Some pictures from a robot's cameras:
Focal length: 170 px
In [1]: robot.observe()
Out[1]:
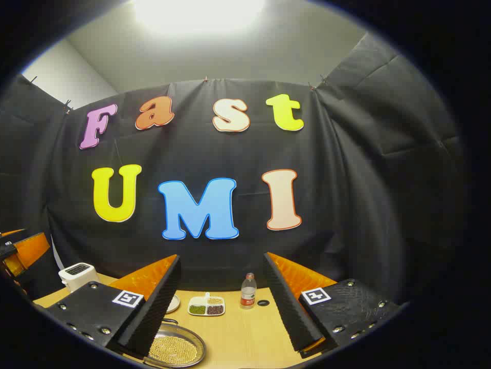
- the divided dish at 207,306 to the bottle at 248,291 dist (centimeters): 20.0
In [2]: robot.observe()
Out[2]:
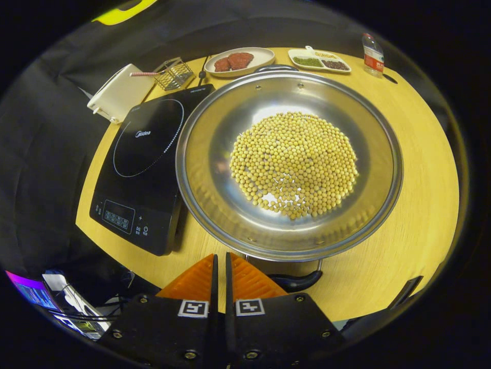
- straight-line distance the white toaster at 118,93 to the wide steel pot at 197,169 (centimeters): 40.6
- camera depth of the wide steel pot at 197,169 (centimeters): 18.9
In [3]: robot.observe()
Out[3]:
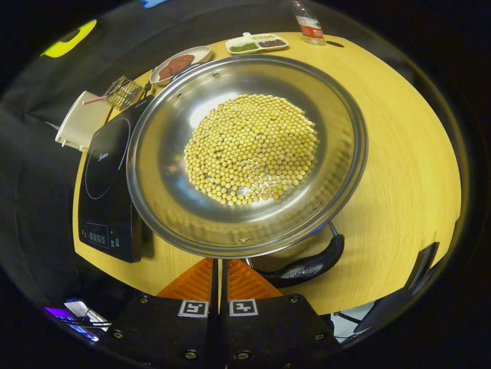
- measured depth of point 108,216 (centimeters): 18.9
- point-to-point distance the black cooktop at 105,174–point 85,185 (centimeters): 11.5
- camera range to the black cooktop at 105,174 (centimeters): 21.2
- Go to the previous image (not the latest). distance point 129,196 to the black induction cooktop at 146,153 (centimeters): 8.8
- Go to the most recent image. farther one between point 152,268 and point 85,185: point 85,185
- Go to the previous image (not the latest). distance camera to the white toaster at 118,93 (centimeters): 28.2
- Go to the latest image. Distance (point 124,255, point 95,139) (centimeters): 34.5
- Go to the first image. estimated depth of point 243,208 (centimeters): 67.8
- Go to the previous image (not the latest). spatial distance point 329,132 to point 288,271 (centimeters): 21.8
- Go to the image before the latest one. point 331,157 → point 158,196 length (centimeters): 23.9
